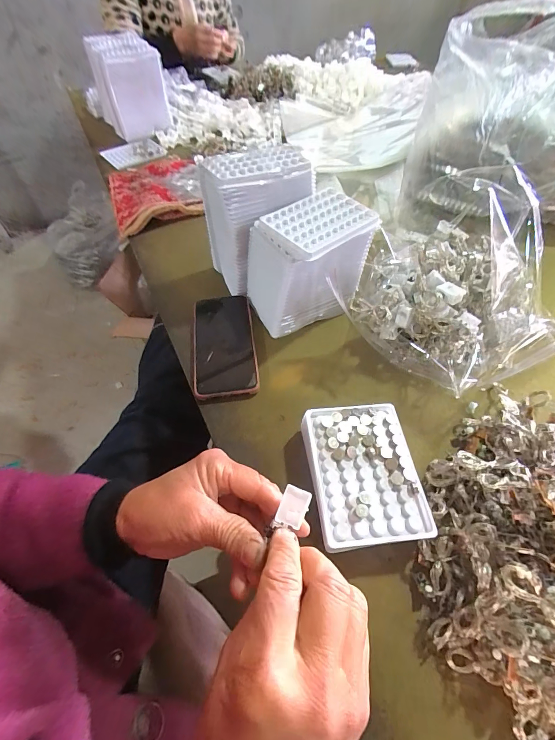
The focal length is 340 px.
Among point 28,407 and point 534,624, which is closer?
point 534,624

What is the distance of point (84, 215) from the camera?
154.9 cm

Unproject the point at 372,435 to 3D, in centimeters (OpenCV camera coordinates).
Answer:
(9.5, 6.5, 33.4)

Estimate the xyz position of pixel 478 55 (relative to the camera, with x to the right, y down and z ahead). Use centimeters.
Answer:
(32.8, -51.5, 55.0)

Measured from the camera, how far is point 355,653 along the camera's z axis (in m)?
0.177

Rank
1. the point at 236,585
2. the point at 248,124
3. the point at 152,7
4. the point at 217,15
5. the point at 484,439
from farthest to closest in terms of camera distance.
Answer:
1. the point at 217,15
2. the point at 152,7
3. the point at 248,124
4. the point at 484,439
5. the point at 236,585

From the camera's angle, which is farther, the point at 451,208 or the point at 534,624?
the point at 451,208

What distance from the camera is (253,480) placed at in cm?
25.9

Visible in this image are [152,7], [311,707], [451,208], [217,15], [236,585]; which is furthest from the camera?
[217,15]

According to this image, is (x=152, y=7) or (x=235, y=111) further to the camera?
(x=152, y=7)

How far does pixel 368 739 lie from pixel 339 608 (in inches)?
6.18

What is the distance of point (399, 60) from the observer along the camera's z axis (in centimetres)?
118.4

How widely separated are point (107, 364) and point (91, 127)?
2.538 ft

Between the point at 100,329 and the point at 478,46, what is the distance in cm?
141.6

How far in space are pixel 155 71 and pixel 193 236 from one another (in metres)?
0.531

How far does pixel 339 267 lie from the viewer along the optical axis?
390mm

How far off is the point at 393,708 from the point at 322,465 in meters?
0.182

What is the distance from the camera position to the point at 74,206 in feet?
5.081

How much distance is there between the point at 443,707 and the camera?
25.1 cm

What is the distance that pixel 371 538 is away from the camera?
0.283 metres

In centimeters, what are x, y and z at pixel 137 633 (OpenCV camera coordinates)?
(-14.3, 26.9, 34.3)

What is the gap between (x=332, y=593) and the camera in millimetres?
181

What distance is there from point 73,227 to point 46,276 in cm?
35.6
